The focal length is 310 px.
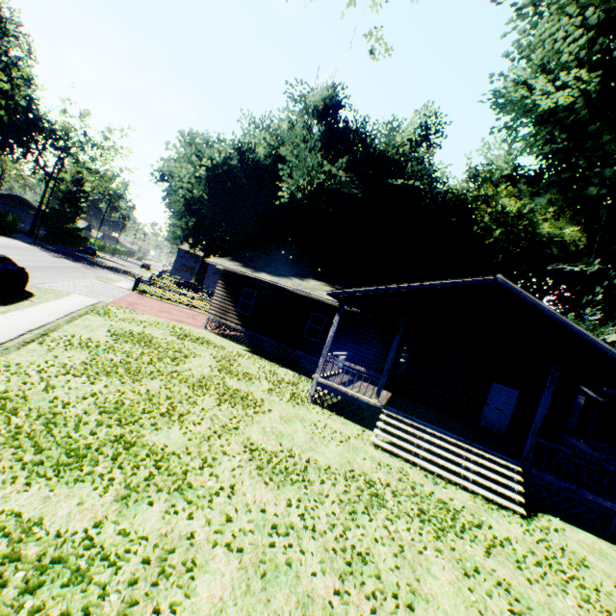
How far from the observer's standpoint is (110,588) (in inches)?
130

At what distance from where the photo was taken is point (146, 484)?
16.1 feet

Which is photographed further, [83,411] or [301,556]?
[83,411]

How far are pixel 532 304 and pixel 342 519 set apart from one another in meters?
8.81

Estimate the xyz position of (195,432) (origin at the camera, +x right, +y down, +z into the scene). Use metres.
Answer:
(-2.55, 2.83, 6.99)

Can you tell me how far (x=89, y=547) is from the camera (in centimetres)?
362

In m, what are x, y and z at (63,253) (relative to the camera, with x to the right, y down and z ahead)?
(-32.78, -7.28, 41.22)

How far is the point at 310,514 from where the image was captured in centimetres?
559

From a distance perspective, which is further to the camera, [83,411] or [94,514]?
[83,411]

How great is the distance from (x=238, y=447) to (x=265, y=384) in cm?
584

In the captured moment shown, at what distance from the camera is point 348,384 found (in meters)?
13.8

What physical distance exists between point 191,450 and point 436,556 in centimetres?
507

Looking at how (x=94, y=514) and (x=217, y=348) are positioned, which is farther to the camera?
(x=217, y=348)

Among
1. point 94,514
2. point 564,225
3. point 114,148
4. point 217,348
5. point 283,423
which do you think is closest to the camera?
point 94,514

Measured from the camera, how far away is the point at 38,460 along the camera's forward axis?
15.4 ft

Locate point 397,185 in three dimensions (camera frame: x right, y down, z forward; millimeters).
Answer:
(6752, -9208, 23109)

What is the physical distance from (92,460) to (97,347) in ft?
21.2

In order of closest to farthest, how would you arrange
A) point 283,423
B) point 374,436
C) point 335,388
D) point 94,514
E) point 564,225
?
point 94,514, point 283,423, point 374,436, point 335,388, point 564,225

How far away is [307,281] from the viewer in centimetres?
1973

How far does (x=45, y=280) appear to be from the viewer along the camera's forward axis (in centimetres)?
1861

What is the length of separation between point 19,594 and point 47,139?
66.2 m

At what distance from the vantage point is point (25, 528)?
3562 mm

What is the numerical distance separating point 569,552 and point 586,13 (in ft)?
85.9
